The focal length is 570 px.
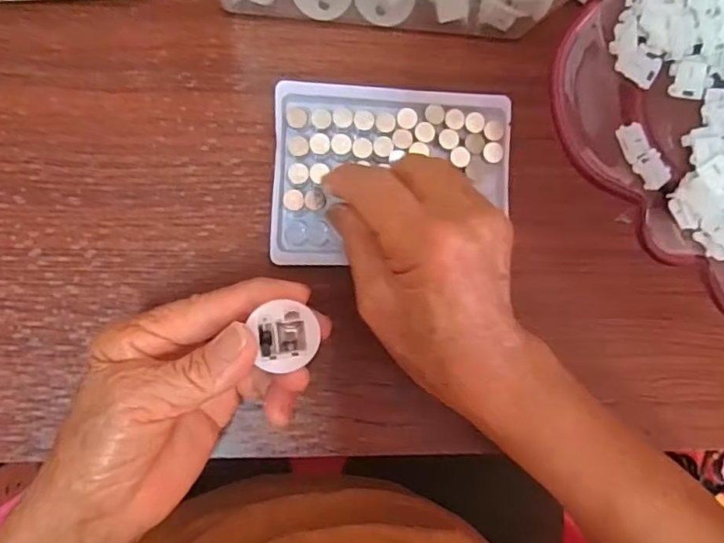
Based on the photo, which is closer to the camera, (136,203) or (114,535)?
(114,535)

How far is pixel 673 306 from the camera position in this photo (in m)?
0.329

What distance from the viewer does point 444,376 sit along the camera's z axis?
0.238 meters

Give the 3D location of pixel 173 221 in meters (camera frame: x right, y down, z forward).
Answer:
(-0.101, -0.027, 0.310)

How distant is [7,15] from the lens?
300 millimetres

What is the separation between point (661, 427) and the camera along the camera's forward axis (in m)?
0.332

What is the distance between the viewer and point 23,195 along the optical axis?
0.982 feet

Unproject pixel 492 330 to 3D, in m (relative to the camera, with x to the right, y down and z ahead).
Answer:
(0.055, 0.025, 0.241)

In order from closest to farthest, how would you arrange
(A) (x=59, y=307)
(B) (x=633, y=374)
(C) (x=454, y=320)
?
(C) (x=454, y=320) → (A) (x=59, y=307) → (B) (x=633, y=374)

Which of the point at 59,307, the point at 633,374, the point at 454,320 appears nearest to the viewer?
the point at 454,320

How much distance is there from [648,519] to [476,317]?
0.386ft

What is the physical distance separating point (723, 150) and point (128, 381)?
1.099 ft

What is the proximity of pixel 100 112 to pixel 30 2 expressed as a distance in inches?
2.56

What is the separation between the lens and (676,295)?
12.92 inches

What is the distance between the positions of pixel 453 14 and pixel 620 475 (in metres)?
0.245

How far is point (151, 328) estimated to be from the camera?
24.6 centimetres

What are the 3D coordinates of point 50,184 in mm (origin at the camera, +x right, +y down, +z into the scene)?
(-163, -45, 302)

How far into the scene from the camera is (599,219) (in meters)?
0.329

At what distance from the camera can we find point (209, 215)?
12.37 inches

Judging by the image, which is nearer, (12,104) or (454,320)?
(454,320)

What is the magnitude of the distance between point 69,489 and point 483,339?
178mm

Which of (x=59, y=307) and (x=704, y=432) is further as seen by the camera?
(x=704, y=432)
